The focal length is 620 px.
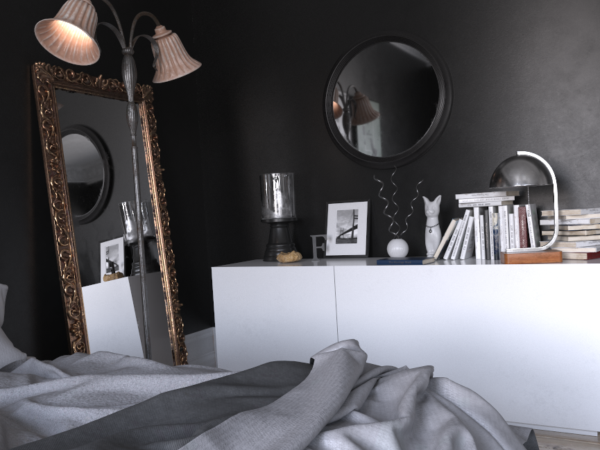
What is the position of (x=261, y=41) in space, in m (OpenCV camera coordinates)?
(-0.29, -1.38, 4.66)

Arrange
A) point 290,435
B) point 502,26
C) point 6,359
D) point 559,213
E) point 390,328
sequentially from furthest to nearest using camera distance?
point 502,26 → point 390,328 → point 559,213 → point 6,359 → point 290,435

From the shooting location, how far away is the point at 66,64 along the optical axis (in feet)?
12.6

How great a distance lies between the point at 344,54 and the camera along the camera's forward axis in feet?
14.1

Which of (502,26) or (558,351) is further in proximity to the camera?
(502,26)

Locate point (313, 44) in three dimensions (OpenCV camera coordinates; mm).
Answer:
(99, -1300, 4450)

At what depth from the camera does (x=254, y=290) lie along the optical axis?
4009 mm

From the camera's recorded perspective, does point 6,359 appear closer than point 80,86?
Yes

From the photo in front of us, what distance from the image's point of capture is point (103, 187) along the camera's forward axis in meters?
3.94

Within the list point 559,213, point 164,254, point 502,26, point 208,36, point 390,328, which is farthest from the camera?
point 208,36

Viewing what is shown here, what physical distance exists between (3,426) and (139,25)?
11.5 feet

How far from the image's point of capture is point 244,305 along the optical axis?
13.3ft

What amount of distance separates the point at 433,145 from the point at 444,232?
58cm

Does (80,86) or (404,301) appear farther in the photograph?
(80,86)

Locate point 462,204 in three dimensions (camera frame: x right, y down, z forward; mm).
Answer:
(963, -123, 3671)

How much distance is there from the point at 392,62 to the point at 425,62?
8.9 inches

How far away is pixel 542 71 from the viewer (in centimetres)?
372

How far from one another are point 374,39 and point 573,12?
1217mm

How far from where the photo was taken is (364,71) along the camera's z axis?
4.24 meters

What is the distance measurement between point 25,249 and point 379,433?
274cm

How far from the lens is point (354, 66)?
14.0 feet

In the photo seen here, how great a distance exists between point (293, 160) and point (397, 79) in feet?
3.16

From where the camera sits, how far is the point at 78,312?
143 inches
